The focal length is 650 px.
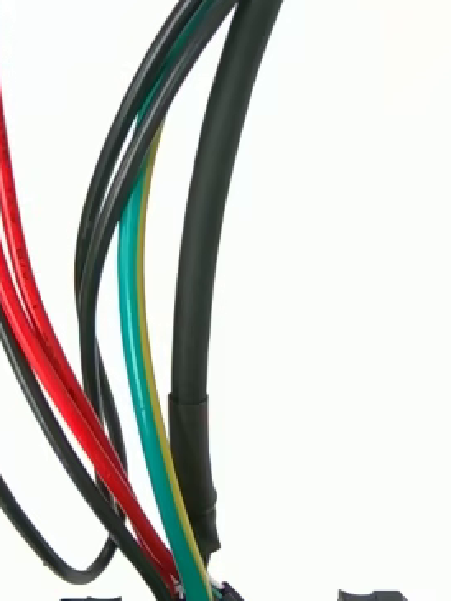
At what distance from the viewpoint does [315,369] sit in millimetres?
237

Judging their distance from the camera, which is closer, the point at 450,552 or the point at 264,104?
the point at 450,552

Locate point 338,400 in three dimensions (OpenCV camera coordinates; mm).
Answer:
(41, 37, 234)

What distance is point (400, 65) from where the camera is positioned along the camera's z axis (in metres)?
0.25

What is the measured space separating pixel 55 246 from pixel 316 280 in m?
0.10

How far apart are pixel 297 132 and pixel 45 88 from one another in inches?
4.17

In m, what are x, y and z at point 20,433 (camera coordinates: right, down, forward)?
(-0.078, 0.051, 0.247)

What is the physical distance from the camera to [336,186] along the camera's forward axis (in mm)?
249

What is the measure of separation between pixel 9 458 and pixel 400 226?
17.3cm

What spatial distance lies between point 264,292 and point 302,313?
1.6 cm

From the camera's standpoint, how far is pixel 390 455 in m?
0.23

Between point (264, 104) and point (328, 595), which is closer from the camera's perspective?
point (328, 595)

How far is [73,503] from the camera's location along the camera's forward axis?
0.24 m

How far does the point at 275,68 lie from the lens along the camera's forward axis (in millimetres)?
260

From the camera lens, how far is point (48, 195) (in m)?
0.26

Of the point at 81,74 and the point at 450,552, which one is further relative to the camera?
the point at 81,74

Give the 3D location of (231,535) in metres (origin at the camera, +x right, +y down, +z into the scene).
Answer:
(0.002, 0.085, 0.231)

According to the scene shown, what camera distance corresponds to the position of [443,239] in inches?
9.44

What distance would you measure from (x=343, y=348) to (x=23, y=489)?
0.13 m

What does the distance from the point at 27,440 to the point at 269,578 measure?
0.10 metres

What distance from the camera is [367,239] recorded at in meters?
0.24
